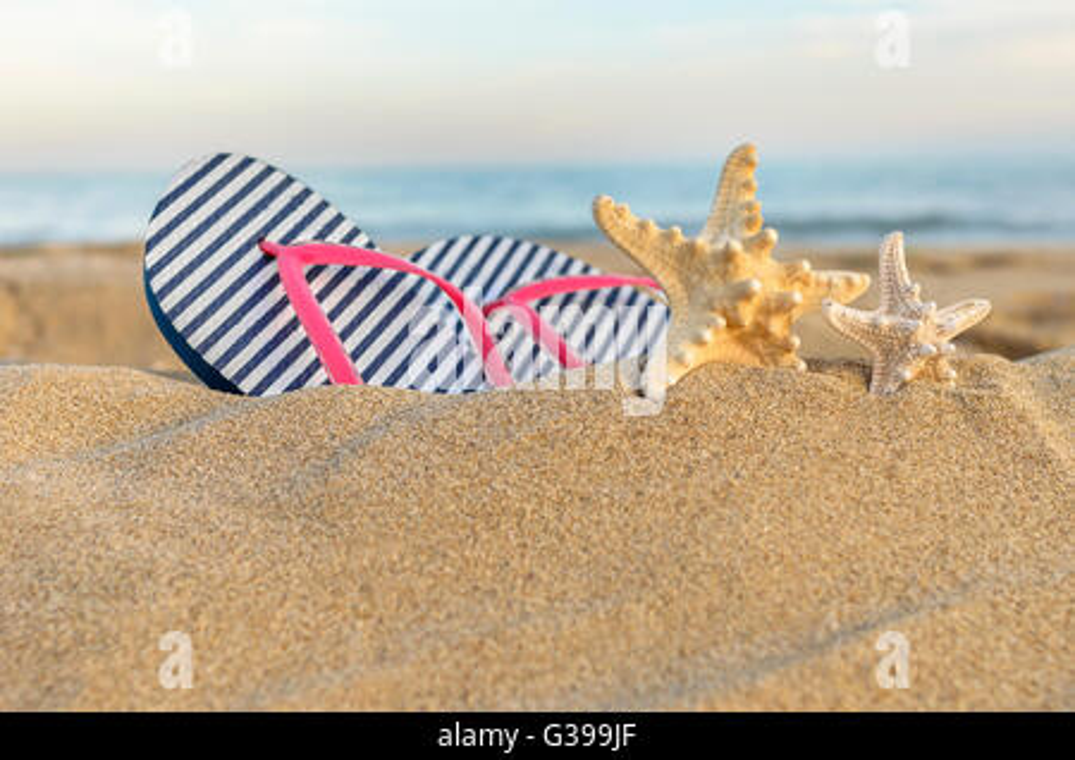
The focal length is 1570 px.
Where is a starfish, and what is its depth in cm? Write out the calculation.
Pixel: (725, 280)
Opposite edges: (600, 197), (803, 364)
Span in the image = sqrt((803 - 600)^2 + (364 - 197)^2) = 263 px
Real span: about 11.5 cm
Distance from the camera = focal length * real span / span in the image = 1570 * 11.5 / 263 = 68.7 cm
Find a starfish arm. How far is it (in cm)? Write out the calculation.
Pixel: (646, 244)
Opposite edges: (596, 199), (684, 287)
Span in the image = sqrt((684 - 596)^2 + (287 - 199)^2) = 124 px
Real span: about 5.5 cm
Distance from the camera = focal length * real span / span in the image = 1570 * 5.5 / 124 = 69.6 cm
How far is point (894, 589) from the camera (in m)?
0.588
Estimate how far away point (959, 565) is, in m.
0.604
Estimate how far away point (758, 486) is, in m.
0.631
